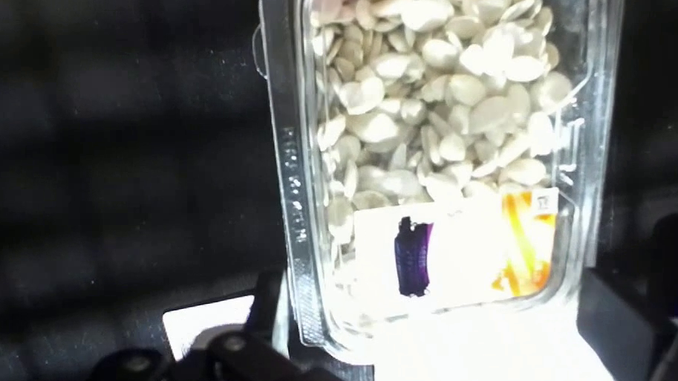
Input: which one closer to camera, pixel (548, 359) or pixel (395, 321)?
Output: pixel (395, 321)
Input: Depth reading at pixel (353, 28)? Measure in inches. Leave out the unit.
Output: 9.6
Input: What's the depth of pixel (671, 89) in this frame? Measure in inches. Leave out the unit.
Output: 12.4
Input: Need depth of pixel (497, 78) from the camera. Measure in inches. Leave out the unit.
Output: 9.4
Input: I need to know which is nearer the camera, pixel (673, 267) or pixel (54, 122).
Output: pixel (54, 122)
